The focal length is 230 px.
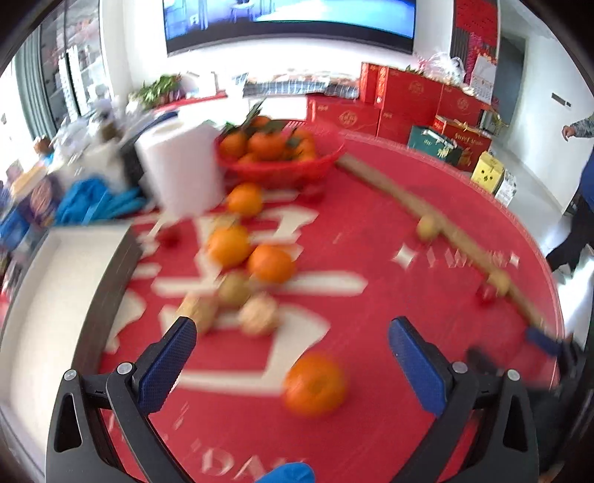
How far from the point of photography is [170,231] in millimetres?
205

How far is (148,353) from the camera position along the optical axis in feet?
0.24

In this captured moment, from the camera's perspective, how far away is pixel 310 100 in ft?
3.75

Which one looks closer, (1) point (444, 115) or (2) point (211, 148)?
(2) point (211, 148)

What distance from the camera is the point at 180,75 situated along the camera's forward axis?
121.2 cm

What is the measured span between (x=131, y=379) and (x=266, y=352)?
4.12 inches

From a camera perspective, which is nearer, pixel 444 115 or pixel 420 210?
pixel 420 210

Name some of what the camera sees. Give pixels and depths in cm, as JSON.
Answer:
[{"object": "red counter", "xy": [371, 230], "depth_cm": 22.7}, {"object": "red basket", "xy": [278, 167], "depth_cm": 20.8}, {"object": "loose orange", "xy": [315, 385], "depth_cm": 11.4}]

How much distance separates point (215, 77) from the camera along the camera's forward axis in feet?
4.01

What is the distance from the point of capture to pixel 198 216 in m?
0.24

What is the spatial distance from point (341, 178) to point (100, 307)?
1.019 ft

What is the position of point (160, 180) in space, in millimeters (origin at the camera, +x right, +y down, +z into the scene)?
(-134, -76, 198)

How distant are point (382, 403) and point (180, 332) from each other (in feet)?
0.45

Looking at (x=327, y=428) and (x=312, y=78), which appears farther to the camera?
(x=312, y=78)

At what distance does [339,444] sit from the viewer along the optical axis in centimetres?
10.7

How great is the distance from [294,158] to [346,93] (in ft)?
4.57

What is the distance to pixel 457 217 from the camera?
0.25 m

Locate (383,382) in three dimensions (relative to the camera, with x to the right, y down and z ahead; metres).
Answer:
(0.065, 0.091, 0.134)
